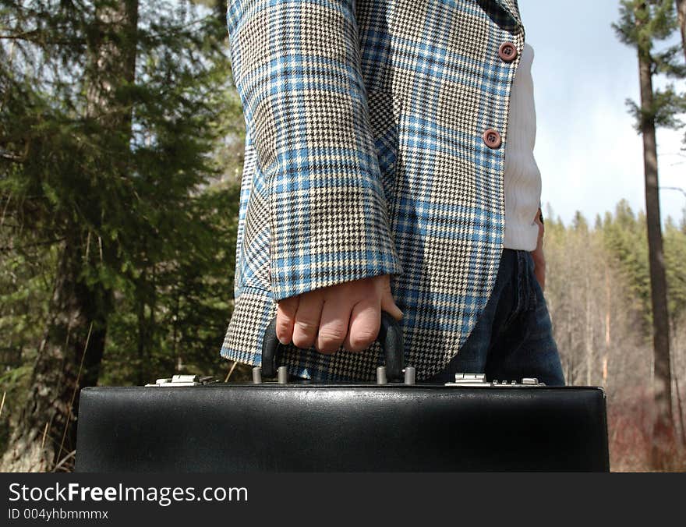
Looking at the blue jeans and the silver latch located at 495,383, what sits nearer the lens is the silver latch.
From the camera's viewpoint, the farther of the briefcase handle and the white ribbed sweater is the white ribbed sweater.
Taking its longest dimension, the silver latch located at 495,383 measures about 80 mm.
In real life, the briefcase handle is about 117 mm long.
